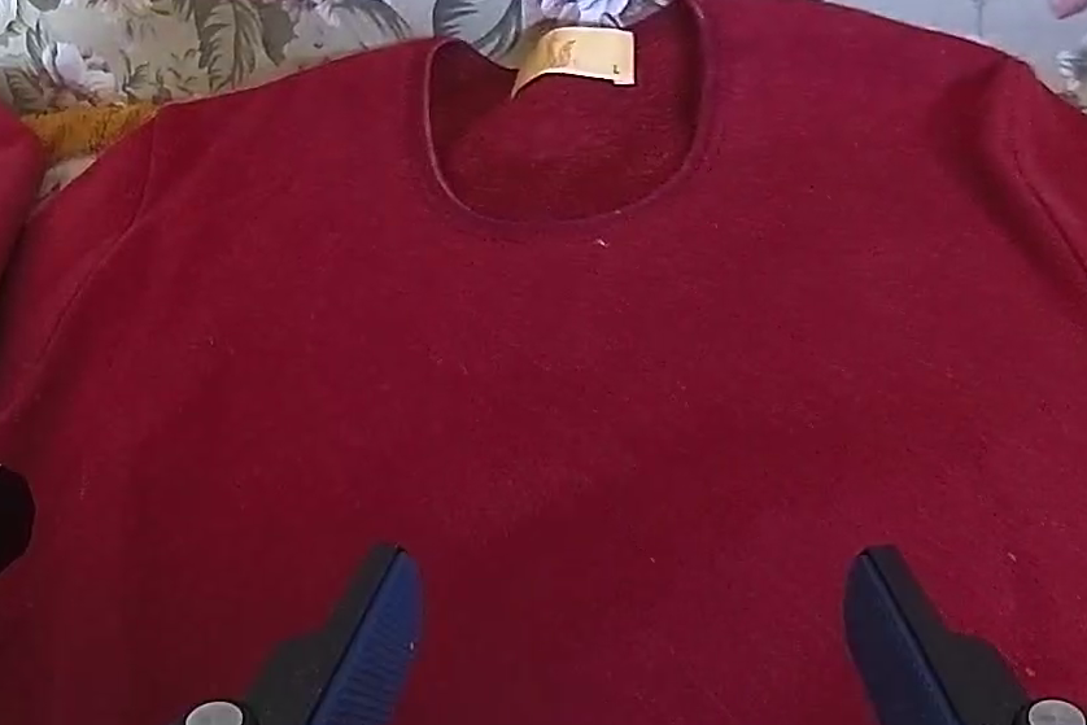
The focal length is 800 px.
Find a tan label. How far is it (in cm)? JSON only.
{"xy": [602, 55], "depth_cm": 26.1}
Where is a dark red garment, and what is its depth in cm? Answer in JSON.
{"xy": [638, 353], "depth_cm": 19.4}
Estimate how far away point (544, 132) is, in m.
0.255
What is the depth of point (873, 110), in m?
0.243
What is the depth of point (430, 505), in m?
0.170
